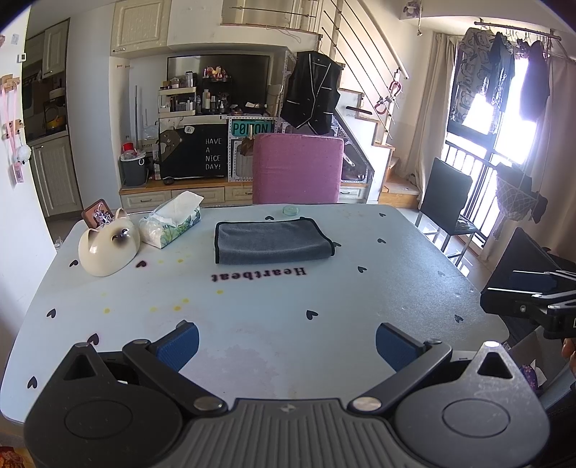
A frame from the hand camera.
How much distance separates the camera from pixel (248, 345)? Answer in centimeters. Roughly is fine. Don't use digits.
forty-six centimetres
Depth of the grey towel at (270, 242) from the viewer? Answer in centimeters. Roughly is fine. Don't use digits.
seventy centimetres
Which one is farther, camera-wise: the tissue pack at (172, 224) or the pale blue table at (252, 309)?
the tissue pack
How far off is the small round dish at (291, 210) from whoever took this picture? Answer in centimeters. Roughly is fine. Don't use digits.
eighty-six centimetres
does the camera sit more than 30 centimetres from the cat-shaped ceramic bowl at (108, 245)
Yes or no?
yes
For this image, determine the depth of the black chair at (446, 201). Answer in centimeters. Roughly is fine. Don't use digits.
one hundred sixty-seven centimetres
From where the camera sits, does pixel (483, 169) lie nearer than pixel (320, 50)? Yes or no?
no
